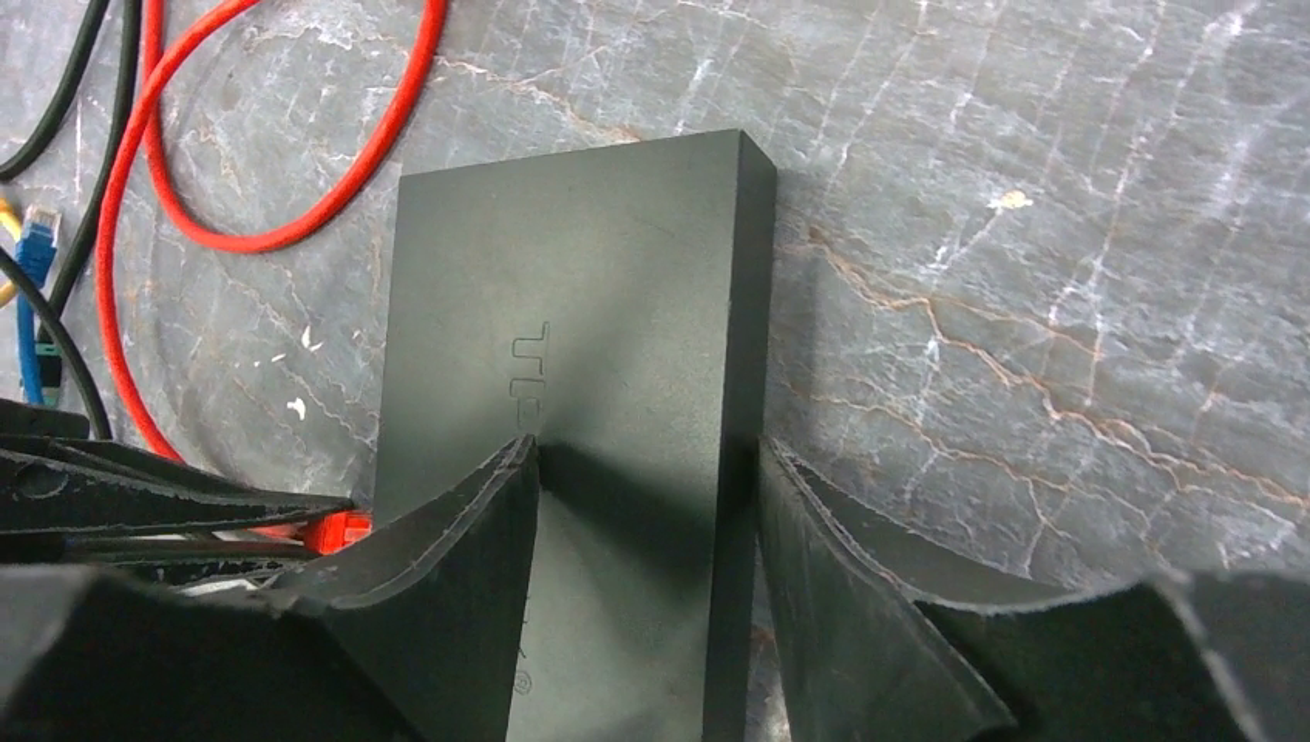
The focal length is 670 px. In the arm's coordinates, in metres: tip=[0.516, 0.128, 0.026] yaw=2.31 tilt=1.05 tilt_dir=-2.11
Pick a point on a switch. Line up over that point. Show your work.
Switch: pixel (618, 279)
Spot straight below the gripper: (646, 450)
Error right in the image ≈ -0.002 m
Error up in the image ≈ 0.037 m
Image right, in the arm's axes = (cos(yaw), sin(yaw)) = (cos(2.31), sin(2.31)) = (-0.674, 0.739)
Image up, in the arm's axes = (-sin(yaw), cos(yaw)) = (-0.739, -0.674)
Move = error right × image right + error up × image up = -0.002 × (-0.674, 0.739) + 0.037 × (-0.739, -0.674) = (-0.026, -0.026) m
Goal = tip + move = (0.516, 0.128) + (-0.026, -0.026) = (0.490, 0.102) m
Length of the move = √((-0.026)² + (-0.026)²) = 0.037 m
Lined up already (within 0.02 m)? 0.037 ≥ 0.02, so no
